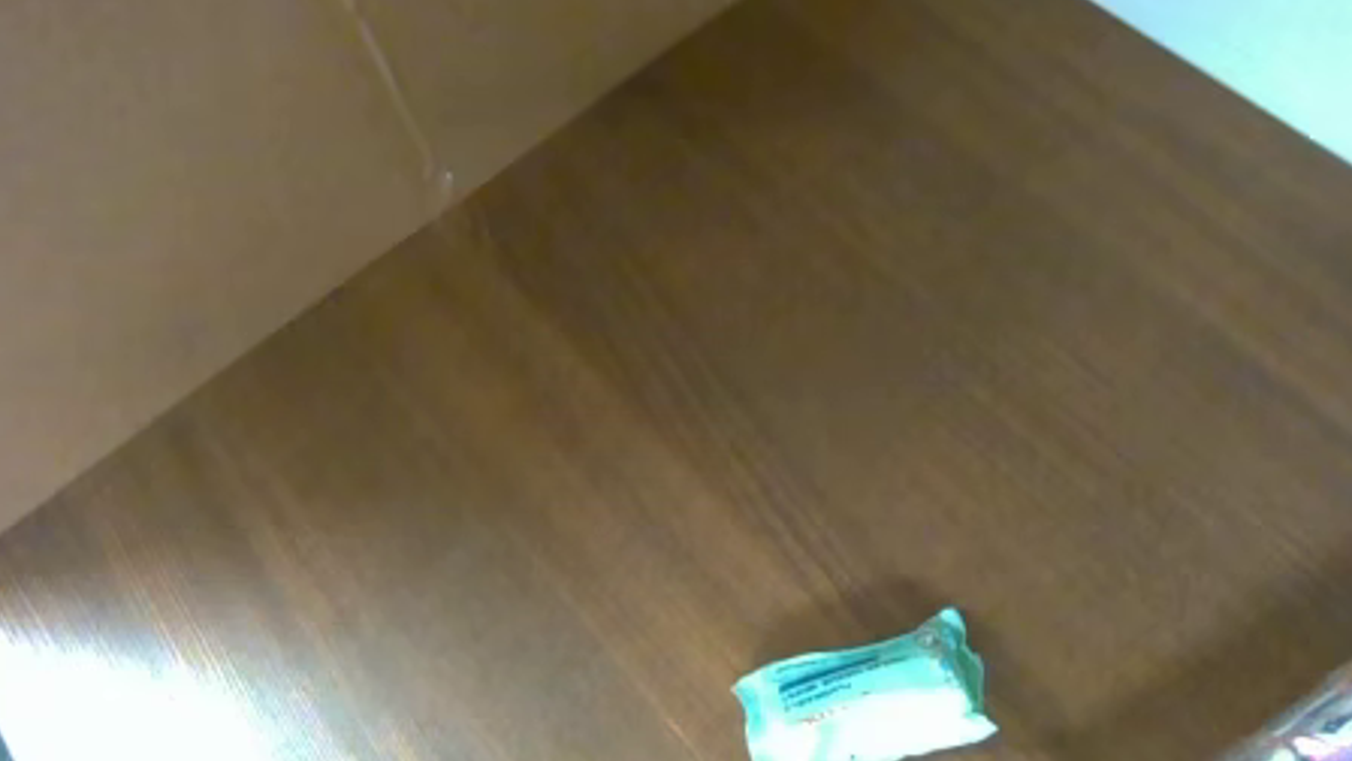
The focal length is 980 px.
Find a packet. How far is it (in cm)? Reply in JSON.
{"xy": [855, 711], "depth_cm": 44.3}
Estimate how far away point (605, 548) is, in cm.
53.7
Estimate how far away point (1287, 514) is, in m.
0.51
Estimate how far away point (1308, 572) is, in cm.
49.5
